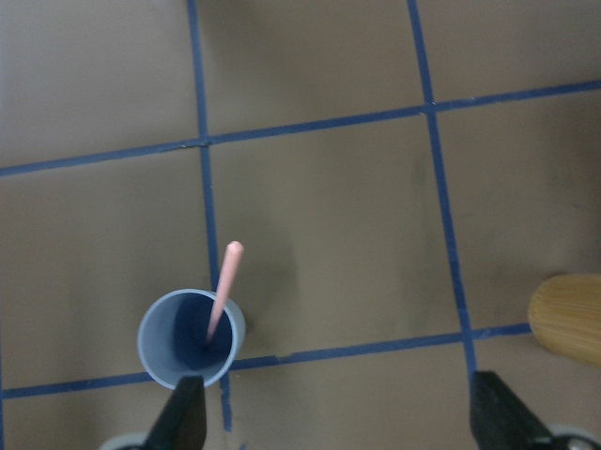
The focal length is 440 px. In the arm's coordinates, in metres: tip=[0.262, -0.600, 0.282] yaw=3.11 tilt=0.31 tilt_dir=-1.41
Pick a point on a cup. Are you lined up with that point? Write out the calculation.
Cup: pixel (174, 352)
Spot straight below the gripper: (334, 337)
Offset right in the image ≈ -0.143 m
Offset up in the image ≈ -0.007 m
Image right, in the arm's axes = (cos(yaw), sin(yaw)) = (cos(3.11), sin(3.11)) = (-1.000, 0.032)
Image up, in the arm's axes = (-sin(yaw), cos(yaw)) = (-0.032, -1.000)
Move = offset right * image right + offset up * image up = -0.143 * (-1.000, 0.032) + (-0.007) * (-0.032, -1.000) = (0.143, 0.002) m
New position = tip + move = (0.262, -0.600) + (0.143, 0.002) = (0.405, -0.598) m
Distance to move = sqrt(0.143^2 + 0.002^2) = 0.143 m
Lined up (within 0.02 m)? 0.143 >= 0.02, so no
